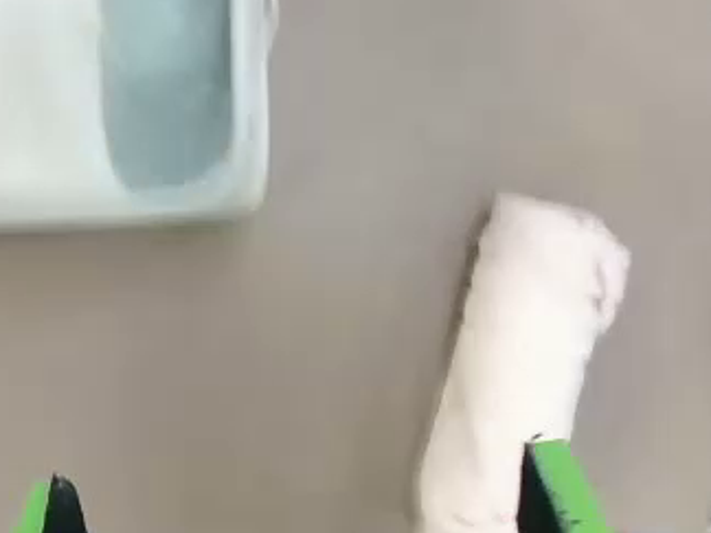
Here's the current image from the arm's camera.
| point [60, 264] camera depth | 47.4cm |
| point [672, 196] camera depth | 50.9cm |
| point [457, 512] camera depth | 42.9cm |
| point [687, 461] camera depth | 51.7cm |
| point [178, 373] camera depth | 48.4cm |
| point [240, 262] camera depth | 48.5cm |
